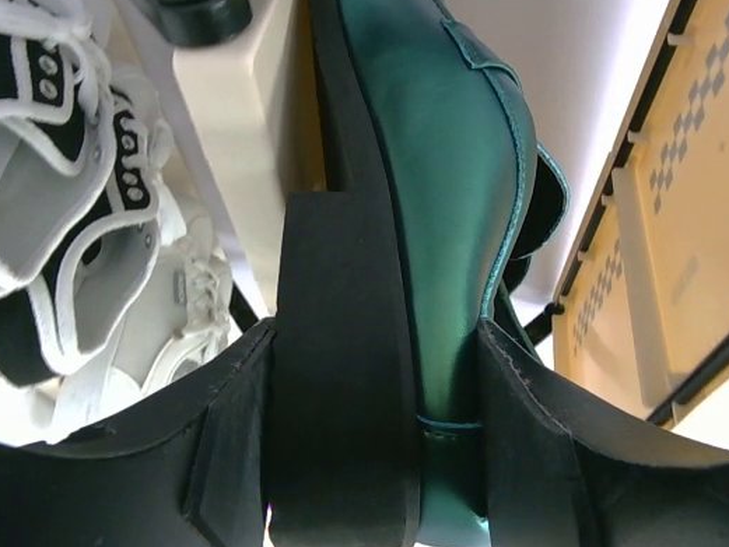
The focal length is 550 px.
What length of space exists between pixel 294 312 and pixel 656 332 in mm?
287

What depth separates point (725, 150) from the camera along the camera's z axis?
0.28 metres

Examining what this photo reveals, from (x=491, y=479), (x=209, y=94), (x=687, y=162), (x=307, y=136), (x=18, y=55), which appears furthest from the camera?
(x=687, y=162)

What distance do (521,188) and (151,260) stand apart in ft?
0.83

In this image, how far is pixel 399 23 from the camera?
166 millimetres

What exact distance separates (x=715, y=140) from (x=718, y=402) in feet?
0.46

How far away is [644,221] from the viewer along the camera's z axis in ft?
1.27

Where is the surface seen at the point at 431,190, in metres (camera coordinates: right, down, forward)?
(0.017, -0.021, 0.141)

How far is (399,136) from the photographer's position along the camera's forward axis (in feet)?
0.49

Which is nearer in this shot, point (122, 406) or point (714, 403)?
point (714, 403)

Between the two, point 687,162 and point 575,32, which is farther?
point 575,32

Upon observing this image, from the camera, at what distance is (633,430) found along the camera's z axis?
0.07 metres

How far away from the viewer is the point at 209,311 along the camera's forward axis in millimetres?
454

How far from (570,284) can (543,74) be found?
0.805ft

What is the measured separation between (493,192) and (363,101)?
4.6 cm

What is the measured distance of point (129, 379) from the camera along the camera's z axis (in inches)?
15.17

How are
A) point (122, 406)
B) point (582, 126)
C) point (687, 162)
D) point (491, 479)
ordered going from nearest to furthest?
point (491, 479), point (687, 162), point (122, 406), point (582, 126)

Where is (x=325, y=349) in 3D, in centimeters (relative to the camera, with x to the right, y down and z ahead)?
(-0.9, 1.7, 12.1)

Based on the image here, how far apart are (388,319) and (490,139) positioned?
60 millimetres

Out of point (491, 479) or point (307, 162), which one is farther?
point (307, 162)

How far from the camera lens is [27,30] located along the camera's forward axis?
0.789 feet

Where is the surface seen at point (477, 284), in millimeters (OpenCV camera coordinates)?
(28, 3, 134)

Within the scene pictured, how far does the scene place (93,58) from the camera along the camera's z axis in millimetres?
278
